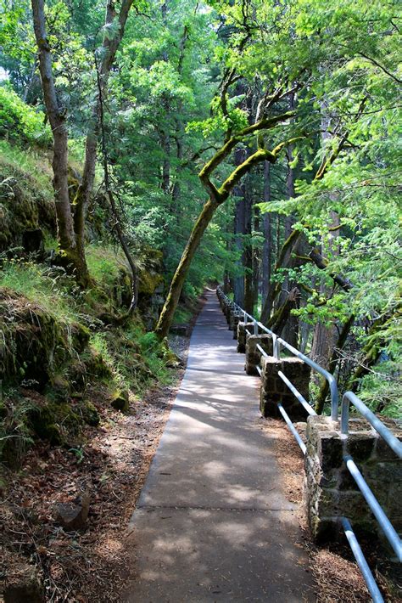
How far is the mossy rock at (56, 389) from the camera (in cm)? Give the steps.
Edge pixels: (59, 374), (59, 401)
Actual span: about 31.2 cm
Span in pixels = 401 - 374 = 27 px
Focal length: about 410 px
Depth = focal length * actual span / span in pixels = 410 * 31.2 / 27 = 473.8 cm
